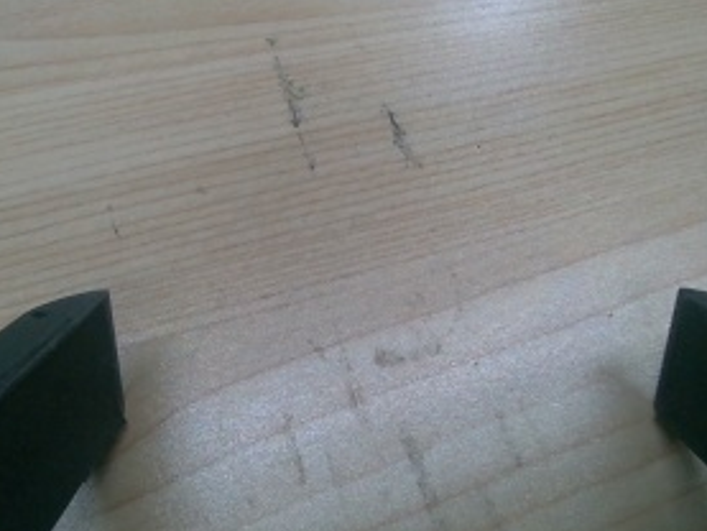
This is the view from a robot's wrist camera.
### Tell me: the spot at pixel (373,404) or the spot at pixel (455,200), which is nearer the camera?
The spot at pixel (373,404)

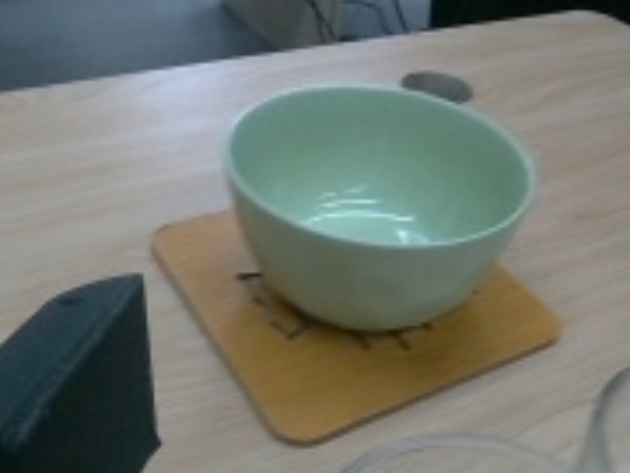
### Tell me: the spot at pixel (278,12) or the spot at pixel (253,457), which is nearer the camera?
The spot at pixel (253,457)

